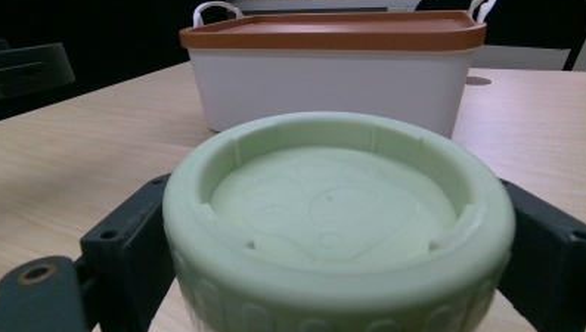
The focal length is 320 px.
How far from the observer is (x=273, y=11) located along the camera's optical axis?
1653 mm

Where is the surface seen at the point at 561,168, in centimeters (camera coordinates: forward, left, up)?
(23.8, -20.2, -0.2)

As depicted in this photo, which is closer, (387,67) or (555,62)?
(387,67)

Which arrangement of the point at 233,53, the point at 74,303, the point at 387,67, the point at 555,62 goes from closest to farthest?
the point at 74,303, the point at 387,67, the point at 233,53, the point at 555,62

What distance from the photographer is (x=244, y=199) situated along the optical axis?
8.5 cm

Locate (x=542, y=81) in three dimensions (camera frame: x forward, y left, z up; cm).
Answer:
(43.7, -34.4, 11.6)

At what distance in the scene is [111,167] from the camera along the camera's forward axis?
27.4cm

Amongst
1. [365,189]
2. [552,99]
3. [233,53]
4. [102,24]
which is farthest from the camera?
[102,24]

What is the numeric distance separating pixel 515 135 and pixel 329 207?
290 mm

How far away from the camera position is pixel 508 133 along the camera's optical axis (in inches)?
11.66

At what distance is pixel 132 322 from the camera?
6.8 centimetres

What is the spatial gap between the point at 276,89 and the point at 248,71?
1.14 inches

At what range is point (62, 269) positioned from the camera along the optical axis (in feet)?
0.198

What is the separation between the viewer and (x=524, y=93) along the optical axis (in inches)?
15.58

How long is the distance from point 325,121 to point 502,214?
0.192 ft

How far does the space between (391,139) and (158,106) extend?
0.390 m

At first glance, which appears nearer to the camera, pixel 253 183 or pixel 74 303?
pixel 74 303

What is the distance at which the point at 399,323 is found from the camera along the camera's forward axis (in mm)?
48

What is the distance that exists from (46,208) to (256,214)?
21.6 centimetres

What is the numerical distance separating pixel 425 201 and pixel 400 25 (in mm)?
289

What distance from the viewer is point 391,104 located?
246 millimetres

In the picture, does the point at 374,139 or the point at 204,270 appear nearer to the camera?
the point at 204,270

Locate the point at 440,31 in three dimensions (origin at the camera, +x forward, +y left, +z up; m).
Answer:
(0.207, -0.096, 0.087)
